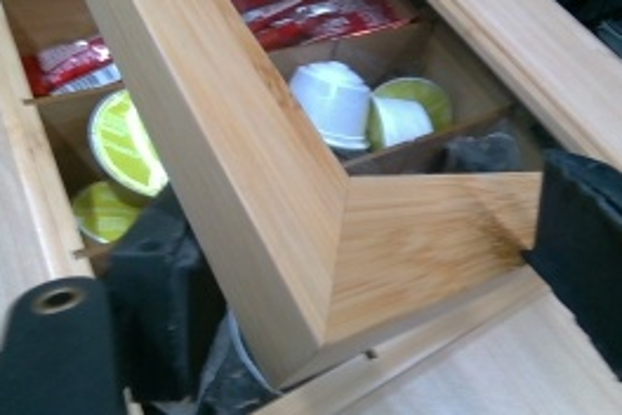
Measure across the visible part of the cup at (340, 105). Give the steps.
Real size: about 4.6 cm
Endpoints: (313, 64), (366, 144)
Size in pixels = sqrt((366 - 313)^2 + (144 - 64)^2) = 96 px
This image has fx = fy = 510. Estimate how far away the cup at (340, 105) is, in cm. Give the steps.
Distance = focal length * real size / size in pixels = 510 * 4.6 / 96 = 24.4 cm
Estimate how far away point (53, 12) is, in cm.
24.1
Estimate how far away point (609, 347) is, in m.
0.076
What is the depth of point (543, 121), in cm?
26.1
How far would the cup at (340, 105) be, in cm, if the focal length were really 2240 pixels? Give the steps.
Distance = focal length * real size / size in pixels = 2240 * 4.6 / 96 = 107.3 cm
